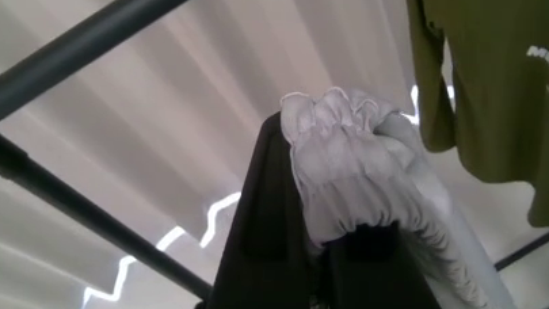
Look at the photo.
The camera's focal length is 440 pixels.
range to the spot at pixel <10, 252> ... 50.5 inches
range to the spot at pixel <209, 156> ... 55.0 inches
range to the spot at pixel <45, 23> ... 36.5 inches
range to the spot at pixel <507, 83> ... 21.9 inches
range to the spot at pixel <479, 129> ... 26.0 inches
range to the spot at pixel <457, 19> ... 20.2 inches
